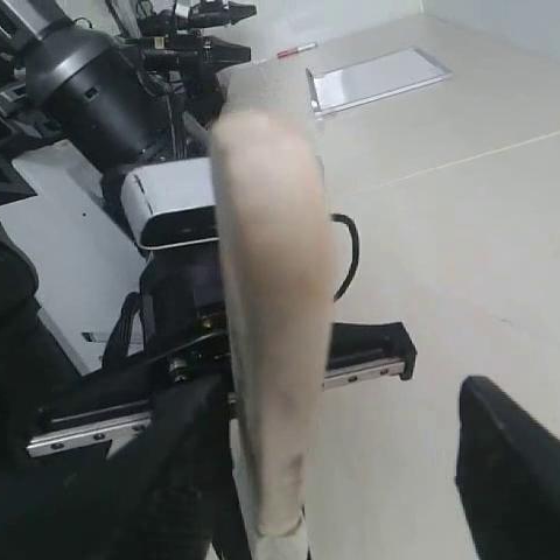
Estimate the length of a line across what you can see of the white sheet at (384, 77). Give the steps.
True size ≈ 31.4 cm
Edges: (311, 94), (440, 65)
Size in pixels = √((440 - 311)² + (94 - 65)²) = 132 px
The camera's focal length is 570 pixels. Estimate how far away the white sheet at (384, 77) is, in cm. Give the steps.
Depth = focal length · true size / size in pixels = 570 · 31.4 / 132 = 135.6 cm
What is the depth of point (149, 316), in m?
0.250
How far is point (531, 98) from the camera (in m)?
0.936
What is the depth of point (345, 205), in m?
0.764
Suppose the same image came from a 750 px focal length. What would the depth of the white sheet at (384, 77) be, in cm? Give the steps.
Depth = focal length · true size / size in pixels = 750 · 31.4 / 132 = 178.4 cm
